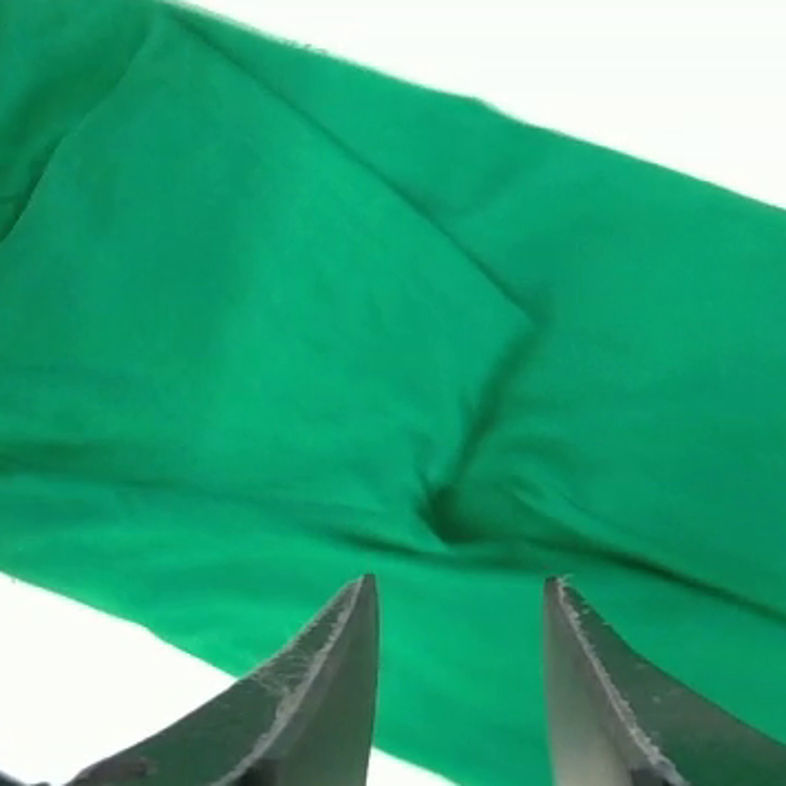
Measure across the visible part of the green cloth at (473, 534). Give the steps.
Real span ≈ 21.1 cm
Opposite edges: (396, 754), (609, 153)
Apparent span = √((609 − 396)² + (754 − 153)²) = 638 px
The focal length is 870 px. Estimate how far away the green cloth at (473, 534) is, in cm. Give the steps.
Distance from the camera = focal length × real span ÷ apparent span = 870 × 21.1 ÷ 638 = 28.8 cm
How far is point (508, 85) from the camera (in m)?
0.293
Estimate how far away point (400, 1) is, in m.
0.299
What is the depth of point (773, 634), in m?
0.270
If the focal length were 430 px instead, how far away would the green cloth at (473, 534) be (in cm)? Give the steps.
Distance from the camera = focal length × real span ÷ apparent span = 430 × 21.1 ÷ 638 = 14.2 cm
